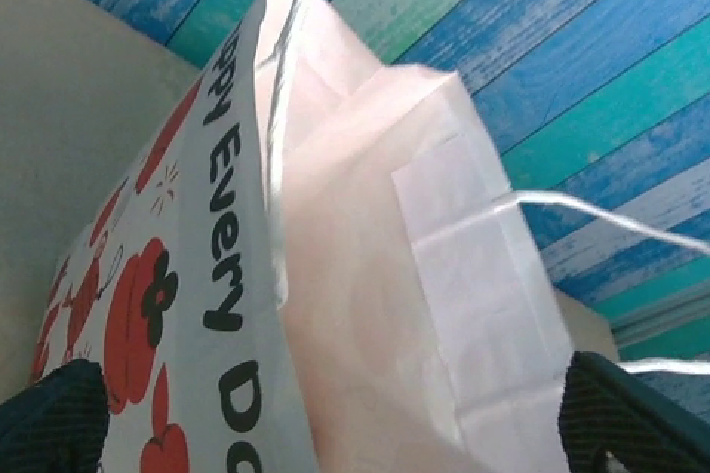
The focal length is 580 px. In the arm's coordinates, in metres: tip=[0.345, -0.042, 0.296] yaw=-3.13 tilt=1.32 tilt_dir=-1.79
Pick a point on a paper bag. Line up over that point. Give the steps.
Paper bag: at (372, 275)
Where the gripper would land: below the image
Offset right in the image ≈ 0.110 m
Offset up in the image ≈ 0.125 m
Image right, in the arm's axes = (cos(yaw), sin(yaw)) = (cos(-3.13), sin(-3.13)) = (-1.000, -0.012)
Image up, in the arm's axes = (-sin(yaw), cos(yaw)) = (0.012, -1.000)
Move = offset right × image right + offset up × image up = 0.110 × (-1.000, -0.012) + 0.125 × (0.012, -1.000) = (-0.108, -0.126) m
Goal = tip + move = (0.345, -0.042) + (-0.108, -0.126) = (0.237, -0.168) m
Length of the move = √((-0.108)² + (-0.126)²) = 0.166 m
Lined up before moving (within 0.02 m)? 0.166 ≥ 0.02, so no
